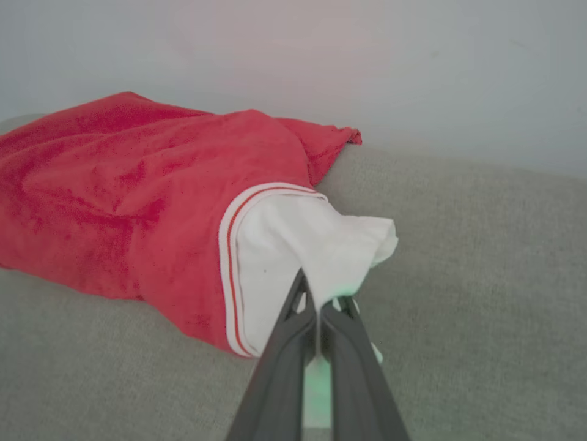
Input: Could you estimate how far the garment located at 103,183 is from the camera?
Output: 28.0 cm
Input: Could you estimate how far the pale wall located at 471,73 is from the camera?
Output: 31.8 cm
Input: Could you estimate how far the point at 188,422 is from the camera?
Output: 20.0 cm
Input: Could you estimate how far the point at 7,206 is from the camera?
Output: 27.8 cm
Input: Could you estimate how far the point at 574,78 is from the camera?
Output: 28.8 cm
